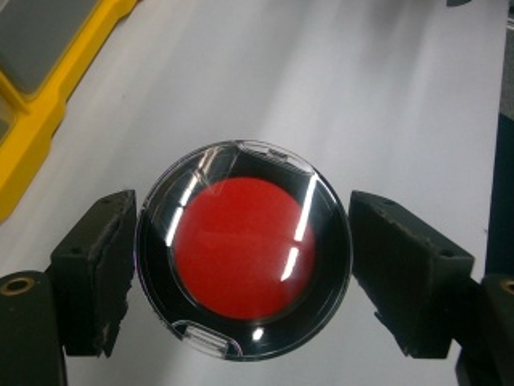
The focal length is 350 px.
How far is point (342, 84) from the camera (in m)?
0.256
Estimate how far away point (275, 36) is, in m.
0.268
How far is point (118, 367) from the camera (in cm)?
18.9
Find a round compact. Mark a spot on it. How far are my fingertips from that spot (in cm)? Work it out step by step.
Where the fingertips would meet: at (241, 216), depth ≈ 11.4 cm
Round compact: at (243, 246), depth ≈ 8.5 cm
Ahead = object depth - fingertip depth = 8.5 - 11.4 = -2.9 cm
Right of the fingertips ≈ -0.2 cm
Down from the fingertips ≈ 0.6 cm
Distance = √(ahead² + right² + down²) = √((-2.9)² + (-0.2)² + 0.6²) = 3.0 cm
